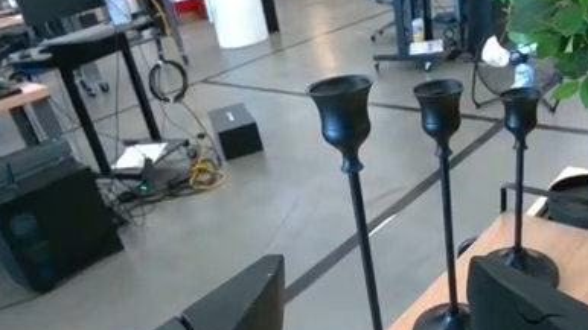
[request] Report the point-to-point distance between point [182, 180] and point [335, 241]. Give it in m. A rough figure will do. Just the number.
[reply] 1.3
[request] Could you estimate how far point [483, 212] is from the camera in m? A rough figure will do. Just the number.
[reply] 2.3
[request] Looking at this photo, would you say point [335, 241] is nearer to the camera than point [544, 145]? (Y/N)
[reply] Y
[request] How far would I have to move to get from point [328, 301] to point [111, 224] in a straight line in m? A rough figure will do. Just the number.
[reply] 1.3
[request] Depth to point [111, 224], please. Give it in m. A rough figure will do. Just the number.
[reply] 2.6
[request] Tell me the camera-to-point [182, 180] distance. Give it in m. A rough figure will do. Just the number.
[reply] 3.2
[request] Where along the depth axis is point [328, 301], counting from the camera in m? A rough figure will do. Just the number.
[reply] 1.9
